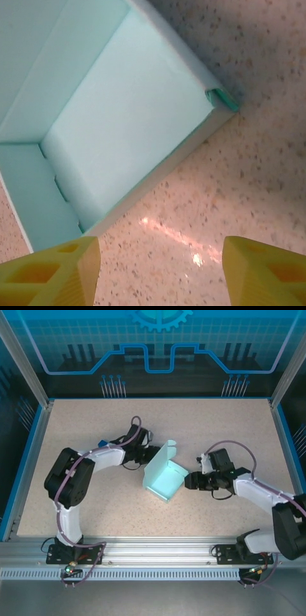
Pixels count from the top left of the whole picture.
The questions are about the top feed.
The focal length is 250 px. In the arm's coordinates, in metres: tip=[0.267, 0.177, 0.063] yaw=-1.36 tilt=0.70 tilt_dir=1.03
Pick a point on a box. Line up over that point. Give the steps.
Box: at (124, 127)
Spot straight below the gripper: (212, 216)
Gap right in the image ≈ -0.061 m
Gap up in the image ≈ 0.054 m
Image right, in the arm's axes = (cos(yaw), sin(yaw)) = (cos(-1.36), sin(-1.36)) = (0.209, -0.978)
Image up, in the arm's axes = (-sin(yaw), cos(yaw)) = (0.978, 0.209)
Move = gap right · image right + gap up · image up = -0.061 · (0.209, -0.978) + 0.054 · (0.978, 0.209) = (0.040, 0.071) m
Target = tip + move = (0.267, 0.177) + (0.040, 0.071) = (0.307, 0.248) m
Length of the move = √(0.040² + 0.071²) = 0.081 m
Lined up already (within 0.02 m)? 0.081 ≥ 0.02, so no
